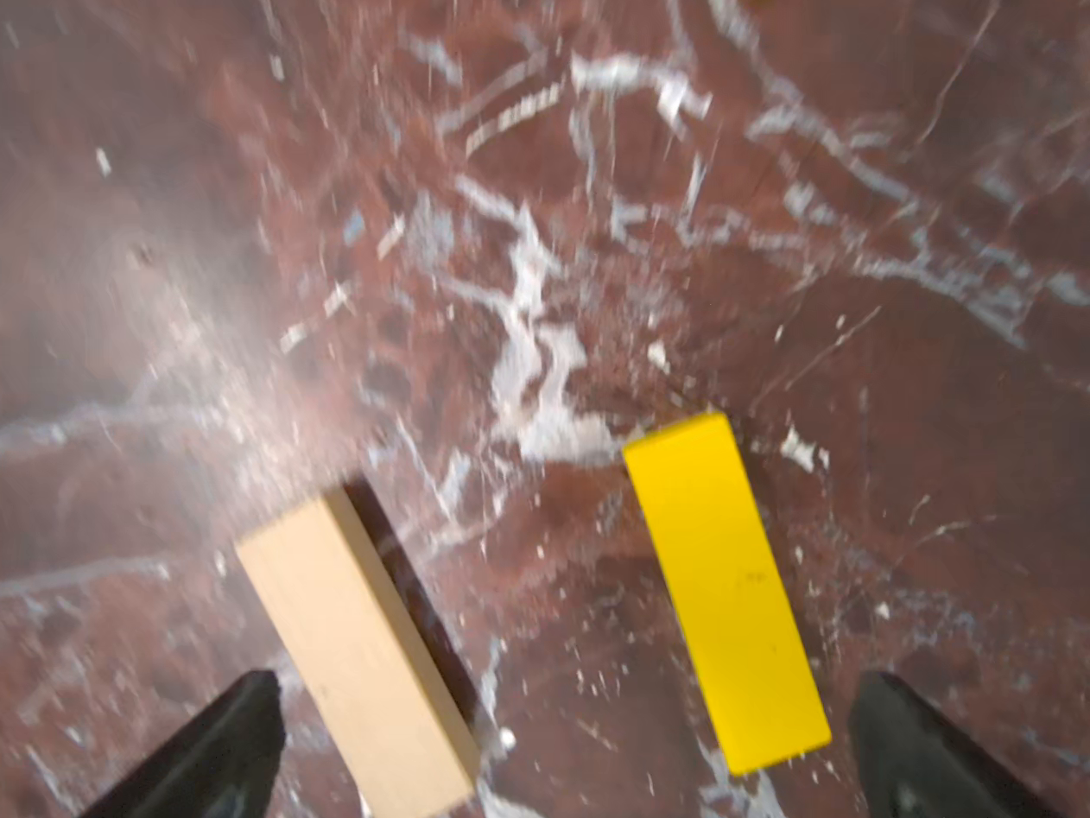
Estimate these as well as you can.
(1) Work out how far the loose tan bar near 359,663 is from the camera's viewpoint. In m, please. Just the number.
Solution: 0.165
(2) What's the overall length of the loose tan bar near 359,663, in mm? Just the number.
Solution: 91
